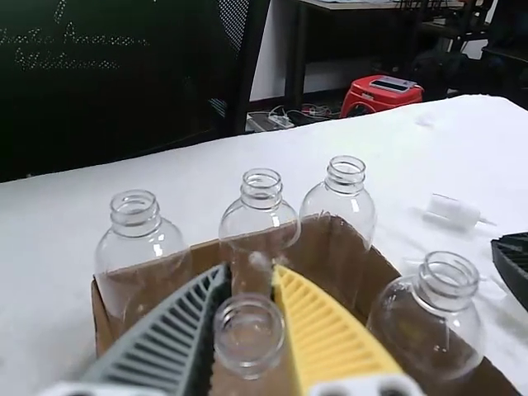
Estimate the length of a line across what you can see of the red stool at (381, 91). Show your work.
True size ~ 29.7 cm
Endpoints: (344, 99), (417, 85)
Size in the image = sqrt((417 - 344)**2 + (99 - 85)**2) = 74 px
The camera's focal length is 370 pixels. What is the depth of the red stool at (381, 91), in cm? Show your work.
Depth = focal length * true size / size in the image = 370 * 29.7 / 74 = 148.5 cm
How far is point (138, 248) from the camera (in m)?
0.16
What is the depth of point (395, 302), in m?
0.15
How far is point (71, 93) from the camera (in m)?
0.46
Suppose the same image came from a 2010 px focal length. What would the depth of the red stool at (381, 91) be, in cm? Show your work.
Depth = focal length * true size / size in the image = 2010 * 29.7 / 74 = 806.7 cm
